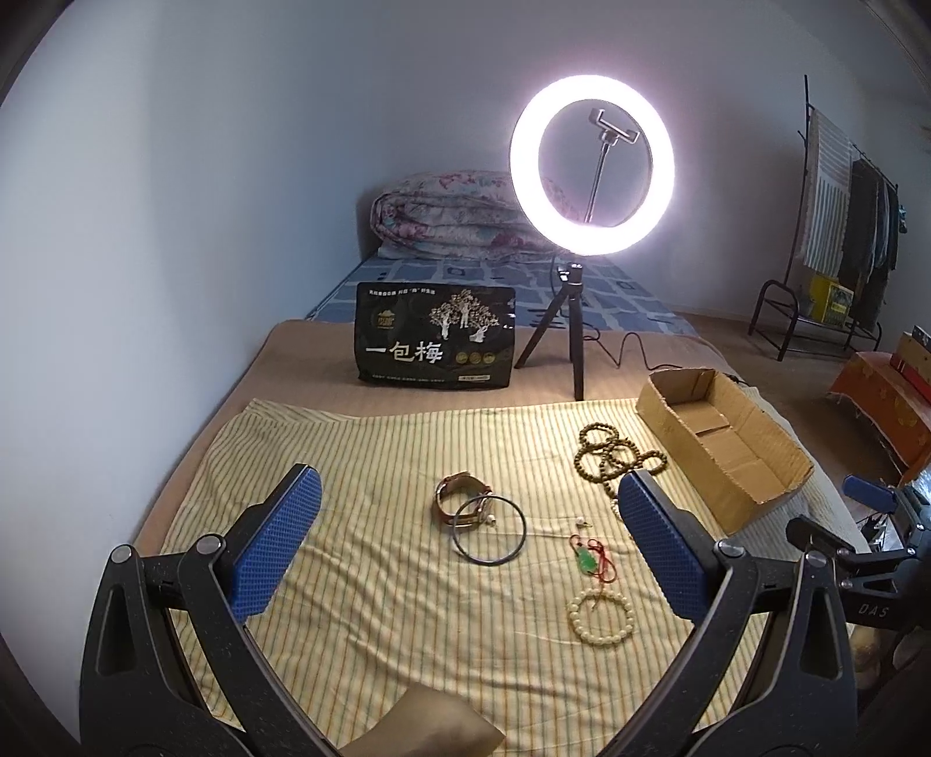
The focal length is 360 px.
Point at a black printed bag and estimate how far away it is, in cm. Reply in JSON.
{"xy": [434, 341], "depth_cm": 51.7}
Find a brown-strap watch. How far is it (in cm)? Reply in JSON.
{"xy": [461, 498], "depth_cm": 36.4}
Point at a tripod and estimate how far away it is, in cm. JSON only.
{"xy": [576, 335], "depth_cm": 52.2}
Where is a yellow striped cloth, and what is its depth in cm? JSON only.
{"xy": [361, 583], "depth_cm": 26.8}
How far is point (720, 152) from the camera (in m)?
1.361
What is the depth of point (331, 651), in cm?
20.8
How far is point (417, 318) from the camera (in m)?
0.512
